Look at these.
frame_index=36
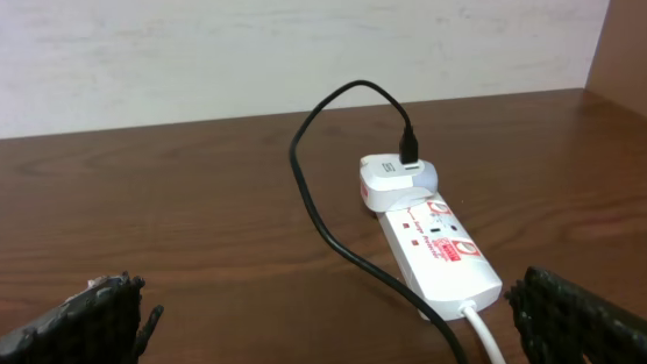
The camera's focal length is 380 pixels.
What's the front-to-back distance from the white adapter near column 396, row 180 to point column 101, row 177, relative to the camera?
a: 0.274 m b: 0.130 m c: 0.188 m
b: 0.130 m
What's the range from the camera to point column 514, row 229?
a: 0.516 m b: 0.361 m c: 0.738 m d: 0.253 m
b: 0.361 m
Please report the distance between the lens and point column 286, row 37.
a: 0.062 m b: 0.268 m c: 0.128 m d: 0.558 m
d: 0.558 m
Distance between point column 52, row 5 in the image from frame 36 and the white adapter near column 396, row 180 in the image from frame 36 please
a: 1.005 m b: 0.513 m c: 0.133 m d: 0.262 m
b: 0.513 m
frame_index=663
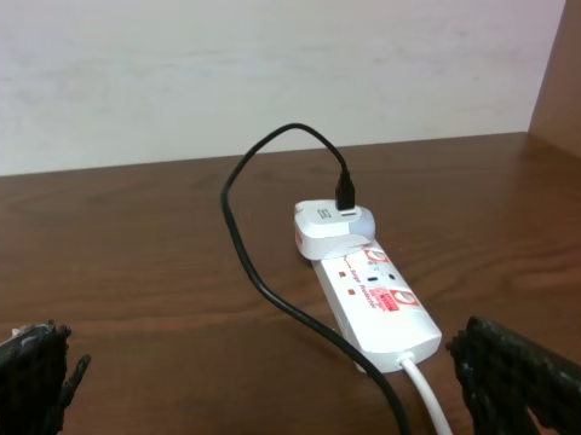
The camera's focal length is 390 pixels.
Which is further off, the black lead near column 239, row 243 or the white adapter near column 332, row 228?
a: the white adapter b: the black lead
b: the black lead
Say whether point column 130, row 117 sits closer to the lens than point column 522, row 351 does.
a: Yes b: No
b: No
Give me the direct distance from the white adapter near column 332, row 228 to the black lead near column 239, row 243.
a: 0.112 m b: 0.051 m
a: 0.112 m
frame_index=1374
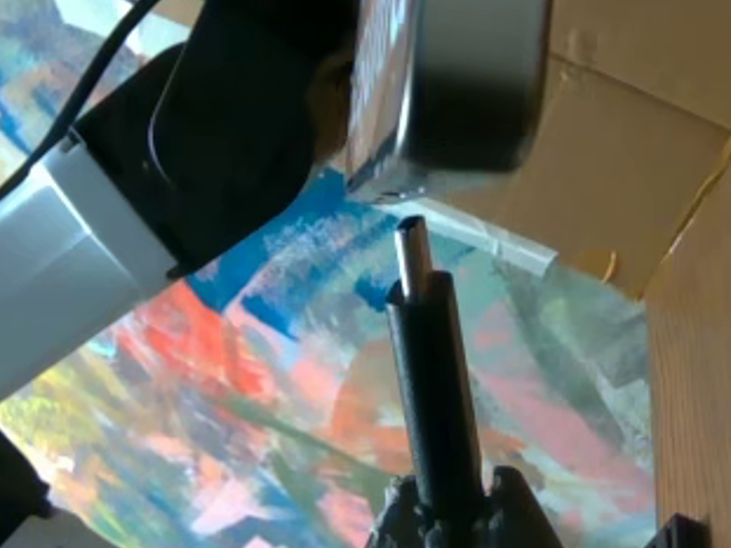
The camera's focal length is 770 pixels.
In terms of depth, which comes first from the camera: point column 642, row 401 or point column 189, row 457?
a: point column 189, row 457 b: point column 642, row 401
b: point column 642, row 401
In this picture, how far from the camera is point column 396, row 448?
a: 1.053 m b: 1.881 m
a: 1.053 m
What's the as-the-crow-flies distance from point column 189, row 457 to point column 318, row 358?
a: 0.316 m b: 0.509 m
a: 0.316 m
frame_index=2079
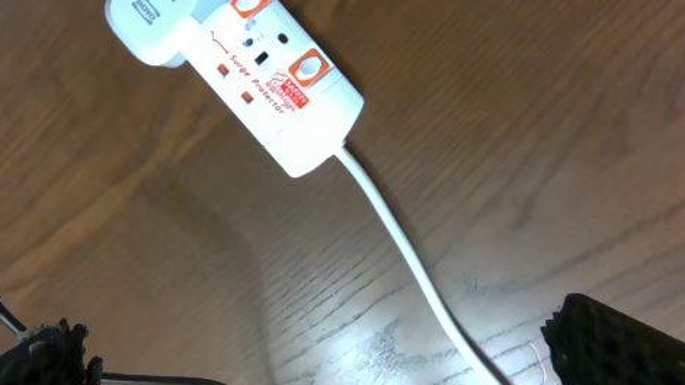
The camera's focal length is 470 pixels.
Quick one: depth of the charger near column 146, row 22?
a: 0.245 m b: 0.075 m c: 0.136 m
a: 0.245 m
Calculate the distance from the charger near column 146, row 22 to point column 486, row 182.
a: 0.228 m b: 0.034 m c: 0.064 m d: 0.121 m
a: 0.228 m
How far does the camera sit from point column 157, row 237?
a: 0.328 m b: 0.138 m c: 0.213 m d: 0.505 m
a: 0.328 m
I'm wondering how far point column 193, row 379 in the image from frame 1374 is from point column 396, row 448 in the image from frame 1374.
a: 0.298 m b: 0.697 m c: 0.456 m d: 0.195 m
a: 0.298 m
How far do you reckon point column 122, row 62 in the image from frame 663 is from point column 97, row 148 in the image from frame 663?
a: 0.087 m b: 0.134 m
b: 0.134 m
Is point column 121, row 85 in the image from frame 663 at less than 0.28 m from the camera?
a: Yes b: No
b: No
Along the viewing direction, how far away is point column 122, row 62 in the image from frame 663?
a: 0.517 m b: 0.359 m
a: 0.517 m
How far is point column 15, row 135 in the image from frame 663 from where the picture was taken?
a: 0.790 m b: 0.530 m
b: 0.530 m
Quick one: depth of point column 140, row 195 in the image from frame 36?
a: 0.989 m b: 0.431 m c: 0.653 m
b: 0.431 m
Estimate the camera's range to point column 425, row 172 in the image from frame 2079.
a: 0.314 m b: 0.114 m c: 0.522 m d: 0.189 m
a: 0.314 m
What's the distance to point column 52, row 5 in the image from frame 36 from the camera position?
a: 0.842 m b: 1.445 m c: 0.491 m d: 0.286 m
c: 0.491 m
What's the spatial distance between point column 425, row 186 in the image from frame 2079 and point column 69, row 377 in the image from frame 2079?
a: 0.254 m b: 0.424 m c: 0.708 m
a: 0.254 m
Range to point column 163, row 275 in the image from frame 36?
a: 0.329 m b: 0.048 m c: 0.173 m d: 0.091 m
a: 0.329 m
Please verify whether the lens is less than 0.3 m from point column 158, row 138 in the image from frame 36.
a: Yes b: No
b: No
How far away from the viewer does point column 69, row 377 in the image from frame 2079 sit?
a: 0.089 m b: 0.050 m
a: 0.089 m
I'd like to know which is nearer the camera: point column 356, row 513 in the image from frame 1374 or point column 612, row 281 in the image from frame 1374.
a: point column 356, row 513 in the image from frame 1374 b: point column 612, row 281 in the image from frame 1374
b: point column 612, row 281 in the image from frame 1374
